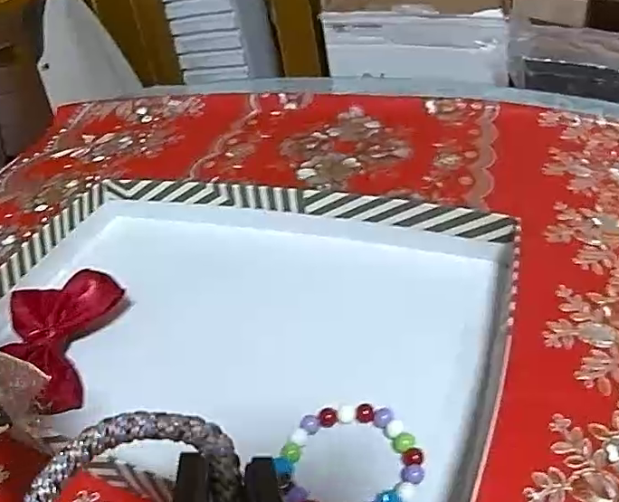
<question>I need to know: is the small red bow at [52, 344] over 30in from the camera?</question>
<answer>no</answer>
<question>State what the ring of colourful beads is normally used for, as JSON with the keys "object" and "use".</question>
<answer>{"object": "beaded bracelet", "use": "worn around the wrist as jewellery"}</answer>
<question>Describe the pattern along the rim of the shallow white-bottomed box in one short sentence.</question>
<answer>The rim has dark and cream stripes, many of them diagonal.</answer>
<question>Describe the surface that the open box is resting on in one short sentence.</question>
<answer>It rests on a table covered with a red cloth that has gold-toned decorations.</answer>
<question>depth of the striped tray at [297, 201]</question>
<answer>15.3in</answer>
